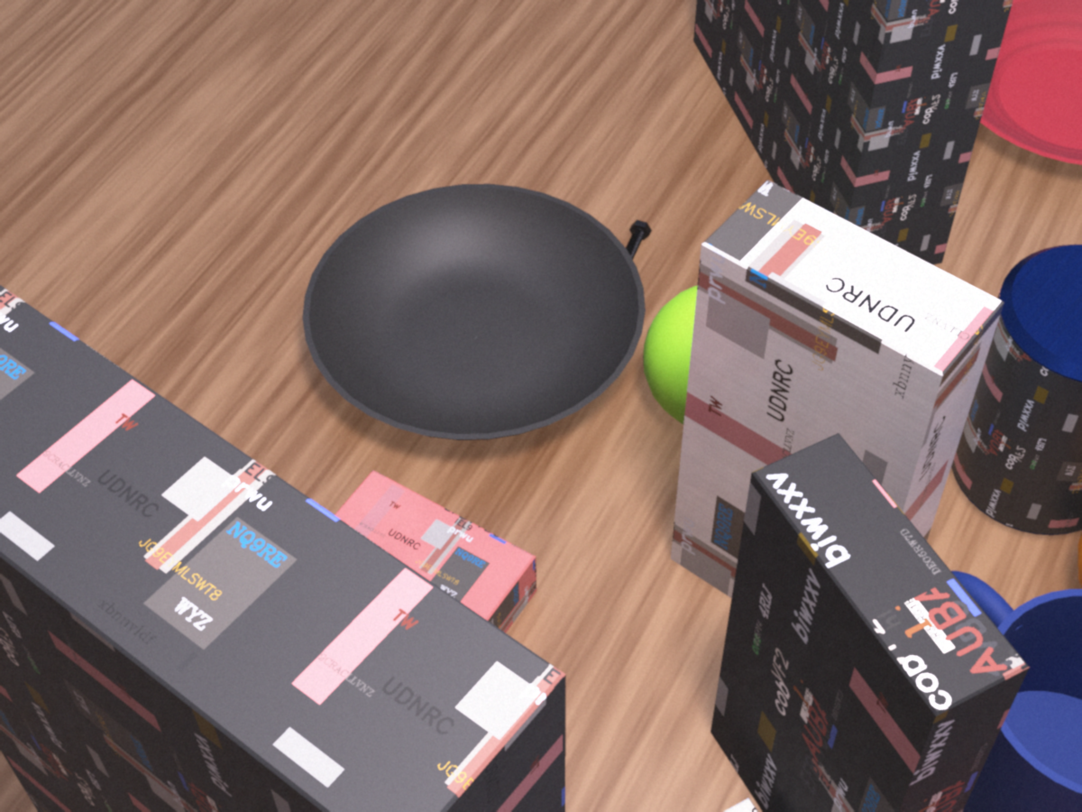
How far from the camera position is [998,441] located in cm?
65.9

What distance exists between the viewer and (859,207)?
73.8 cm

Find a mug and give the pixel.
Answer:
(1036, 706)

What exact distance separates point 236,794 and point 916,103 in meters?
0.460

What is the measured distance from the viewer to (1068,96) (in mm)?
860

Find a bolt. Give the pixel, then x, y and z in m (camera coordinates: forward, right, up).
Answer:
[637, 236], at (0.794, 0.048, 0.084)

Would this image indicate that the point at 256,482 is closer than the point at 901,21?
Yes

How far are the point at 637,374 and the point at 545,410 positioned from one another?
54mm

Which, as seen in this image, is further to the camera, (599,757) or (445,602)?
(599,757)

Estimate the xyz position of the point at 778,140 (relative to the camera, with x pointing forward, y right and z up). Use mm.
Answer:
(805, 120, 134)

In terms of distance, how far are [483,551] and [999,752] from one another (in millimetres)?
216

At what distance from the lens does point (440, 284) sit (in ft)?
2.558

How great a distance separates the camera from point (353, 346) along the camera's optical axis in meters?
0.746

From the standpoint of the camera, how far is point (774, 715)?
0.560 meters

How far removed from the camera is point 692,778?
2.042 feet

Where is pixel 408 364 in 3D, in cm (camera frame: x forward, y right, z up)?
(74.9, -6.2, 2.0)

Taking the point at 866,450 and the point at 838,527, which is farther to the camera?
the point at 866,450

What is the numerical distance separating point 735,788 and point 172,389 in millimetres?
318

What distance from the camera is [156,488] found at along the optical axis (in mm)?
375
